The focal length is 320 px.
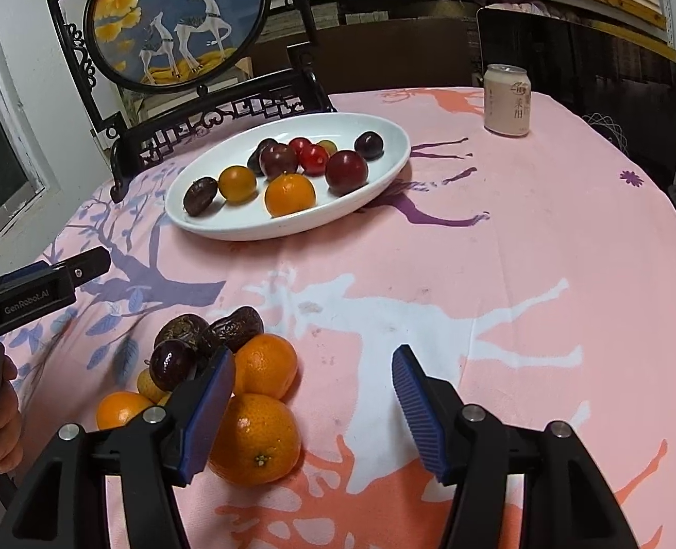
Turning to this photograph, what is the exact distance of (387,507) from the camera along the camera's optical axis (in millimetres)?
111

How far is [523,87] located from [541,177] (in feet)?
0.447

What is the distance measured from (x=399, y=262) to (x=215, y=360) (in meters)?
0.147

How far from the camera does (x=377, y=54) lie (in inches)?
36.66

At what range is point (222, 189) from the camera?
11.05 inches

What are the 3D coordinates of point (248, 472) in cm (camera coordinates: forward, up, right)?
(10.8, -8.2, -3.5)

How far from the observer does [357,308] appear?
0.196 meters

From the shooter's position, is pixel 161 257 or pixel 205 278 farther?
pixel 161 257

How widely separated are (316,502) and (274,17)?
1.376 meters

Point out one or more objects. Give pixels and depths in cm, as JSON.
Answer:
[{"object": "black stand", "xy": [175, 23], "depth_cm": 32.5}, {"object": "drink can", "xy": [506, 100], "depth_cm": 30.8}, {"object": "dark plum", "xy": [172, 364], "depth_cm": 14.4}, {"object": "pink printed tablecloth", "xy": [500, 244], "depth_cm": 21.0}, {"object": "white oval plate", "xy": [387, 134], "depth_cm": 32.1}]

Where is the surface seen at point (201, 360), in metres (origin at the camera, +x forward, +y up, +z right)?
(0.158, -0.047, -0.074)

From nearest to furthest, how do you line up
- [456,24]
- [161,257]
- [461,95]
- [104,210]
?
[161,257], [104,210], [461,95], [456,24]

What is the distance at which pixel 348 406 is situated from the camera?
151 mm

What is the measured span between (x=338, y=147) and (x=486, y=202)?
0.185 meters

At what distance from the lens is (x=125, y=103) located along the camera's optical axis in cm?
113.5

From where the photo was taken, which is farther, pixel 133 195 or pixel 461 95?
pixel 461 95

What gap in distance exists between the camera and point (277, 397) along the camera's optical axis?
144 mm

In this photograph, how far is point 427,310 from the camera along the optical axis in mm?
184
